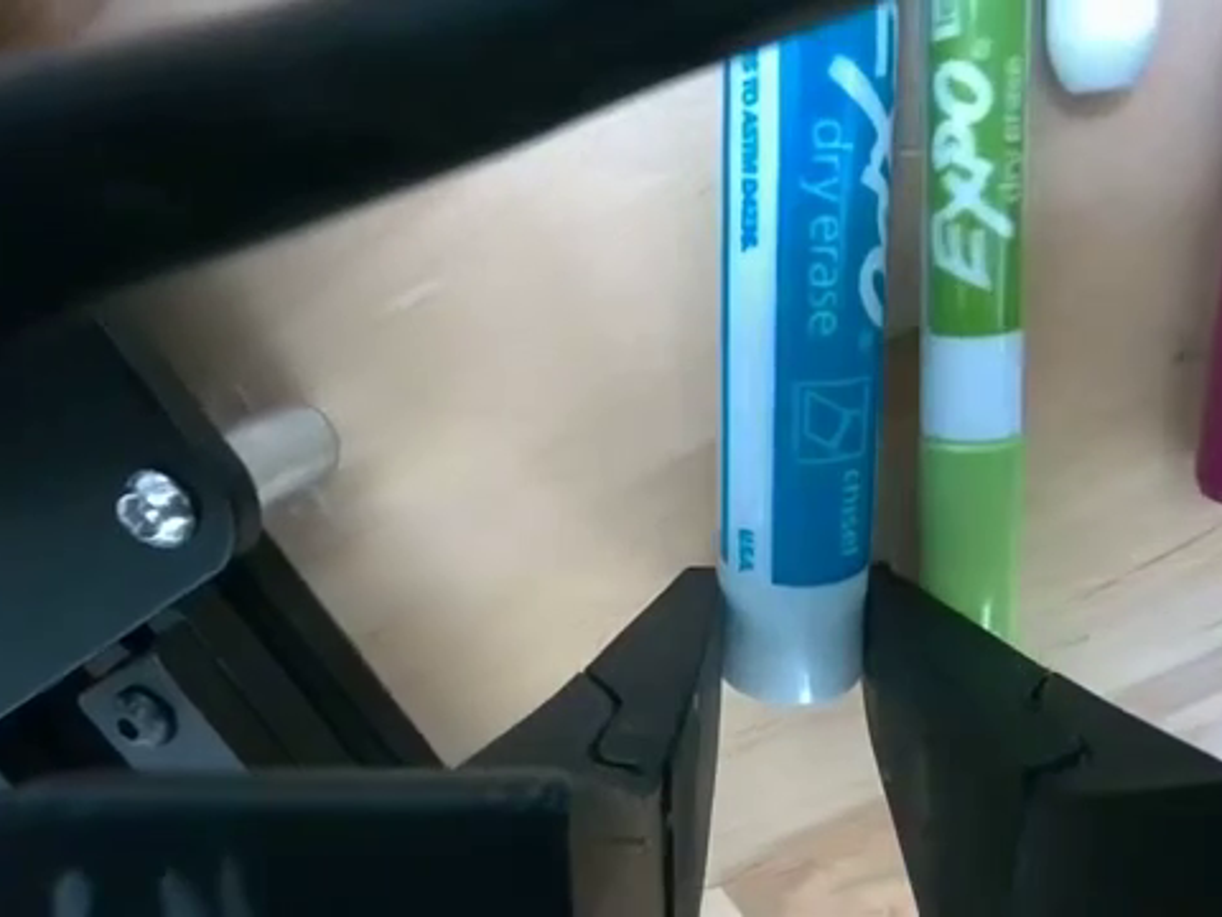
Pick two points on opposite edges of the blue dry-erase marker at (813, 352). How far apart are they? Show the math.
Physical size ≈ 1.7 cm
Edge pixels: (722, 352), (883, 353)
Size in the image = √((883 - 722)² + (353 - 352)²) = 161 px
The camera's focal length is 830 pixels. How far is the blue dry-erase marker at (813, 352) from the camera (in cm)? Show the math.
Depth = focal length · physical size / size in the image = 830 · 1.7 / 161 = 8.8 cm
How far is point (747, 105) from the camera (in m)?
0.079
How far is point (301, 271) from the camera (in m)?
0.112
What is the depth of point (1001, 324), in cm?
8.5
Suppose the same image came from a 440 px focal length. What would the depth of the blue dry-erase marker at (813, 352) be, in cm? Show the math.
Depth = focal length · physical size / size in the image = 440 · 1.7 / 161 = 4.6 cm
